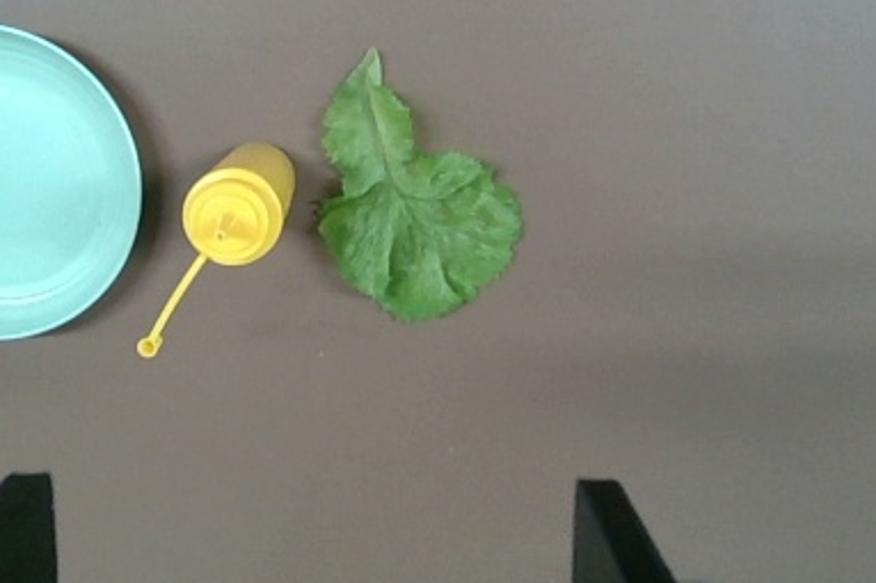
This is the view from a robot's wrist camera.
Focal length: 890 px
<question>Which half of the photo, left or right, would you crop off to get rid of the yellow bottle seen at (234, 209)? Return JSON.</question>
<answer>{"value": "left"}</answer>
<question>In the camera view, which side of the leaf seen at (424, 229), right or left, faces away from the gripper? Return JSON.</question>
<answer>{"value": "right"}</answer>
